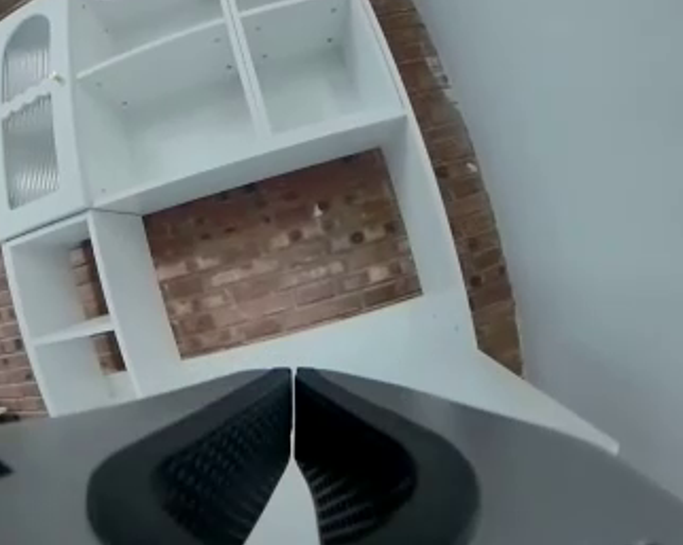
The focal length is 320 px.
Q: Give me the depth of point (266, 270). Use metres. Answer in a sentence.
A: Point (266, 270) is at a depth of 0.882m.
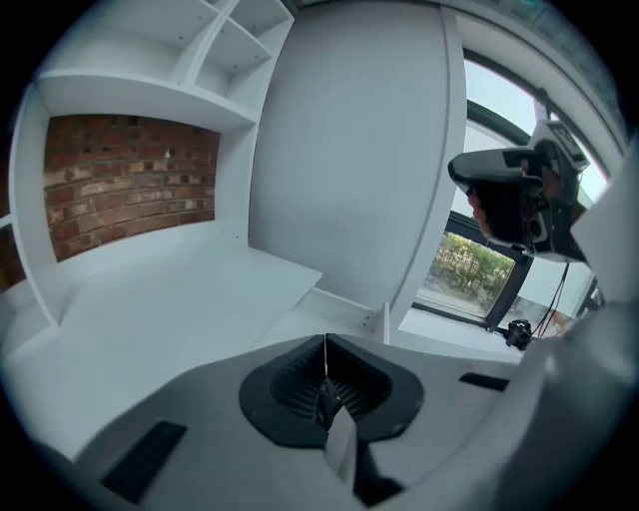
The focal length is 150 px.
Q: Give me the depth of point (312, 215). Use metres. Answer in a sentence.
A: Point (312, 215) is at a depth of 0.796m.
